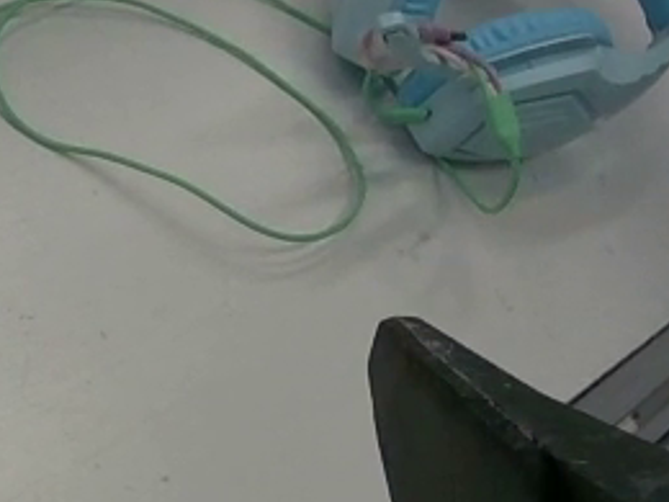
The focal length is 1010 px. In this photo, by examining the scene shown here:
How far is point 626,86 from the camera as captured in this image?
1.801 ft

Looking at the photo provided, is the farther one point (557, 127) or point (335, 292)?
point (557, 127)

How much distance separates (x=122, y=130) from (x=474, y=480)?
39.5cm

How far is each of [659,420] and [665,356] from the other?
41mm

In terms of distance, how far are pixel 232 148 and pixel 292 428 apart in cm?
14.7

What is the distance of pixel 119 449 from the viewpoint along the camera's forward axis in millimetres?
399

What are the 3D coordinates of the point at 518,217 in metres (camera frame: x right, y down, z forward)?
(0.097, -0.019, 0.582)

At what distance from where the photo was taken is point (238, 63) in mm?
542

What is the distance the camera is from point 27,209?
0.432 meters

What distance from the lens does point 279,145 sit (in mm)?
525

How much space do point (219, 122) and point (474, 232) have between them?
149 mm

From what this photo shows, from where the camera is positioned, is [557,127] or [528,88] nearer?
[528,88]

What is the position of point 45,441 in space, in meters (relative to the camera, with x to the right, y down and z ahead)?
(-0.112, 0.075, 0.384)

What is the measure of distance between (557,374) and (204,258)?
191 mm

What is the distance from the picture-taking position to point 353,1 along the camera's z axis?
532 mm

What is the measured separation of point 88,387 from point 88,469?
3.5cm

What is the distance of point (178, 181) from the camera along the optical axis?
1.574 ft

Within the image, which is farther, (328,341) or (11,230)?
(328,341)

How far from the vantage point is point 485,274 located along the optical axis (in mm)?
549

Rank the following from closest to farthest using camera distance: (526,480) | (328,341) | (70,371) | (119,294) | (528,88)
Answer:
(526,480) → (70,371) → (119,294) → (328,341) → (528,88)

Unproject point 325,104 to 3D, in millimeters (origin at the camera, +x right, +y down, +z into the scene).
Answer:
(-6, -80, 558)

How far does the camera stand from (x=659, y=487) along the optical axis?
90mm

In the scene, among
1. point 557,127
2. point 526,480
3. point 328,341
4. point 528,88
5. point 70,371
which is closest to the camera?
point 526,480
